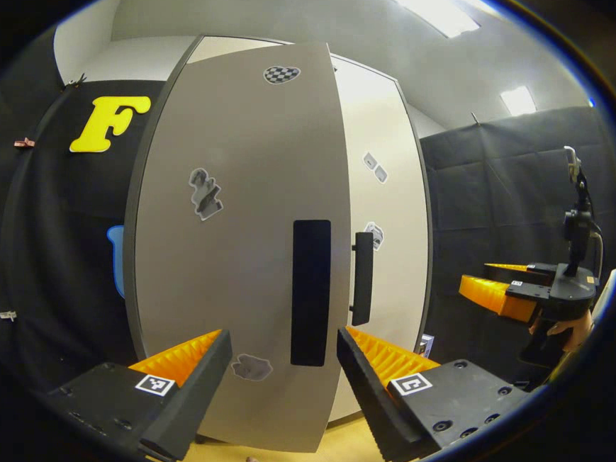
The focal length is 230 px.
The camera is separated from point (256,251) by 20.5 centimeters.
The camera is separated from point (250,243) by 20.6 centimeters.
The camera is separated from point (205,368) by 8.7 centimeters.
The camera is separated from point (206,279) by 20.7 centimeters.
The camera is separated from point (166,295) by 20.7 centimeters.
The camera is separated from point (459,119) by 167.2 centimeters.
